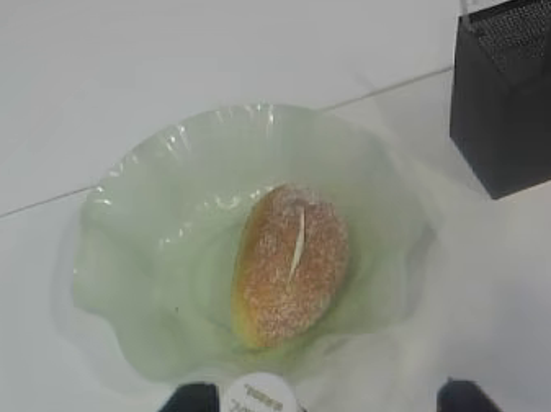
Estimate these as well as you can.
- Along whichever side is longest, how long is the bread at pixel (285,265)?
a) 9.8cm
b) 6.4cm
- a
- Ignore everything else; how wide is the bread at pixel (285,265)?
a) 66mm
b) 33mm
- a
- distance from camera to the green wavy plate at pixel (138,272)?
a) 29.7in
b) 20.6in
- b
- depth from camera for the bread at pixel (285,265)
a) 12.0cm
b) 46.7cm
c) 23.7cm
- b
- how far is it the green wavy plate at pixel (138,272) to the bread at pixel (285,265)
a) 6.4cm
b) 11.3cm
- b
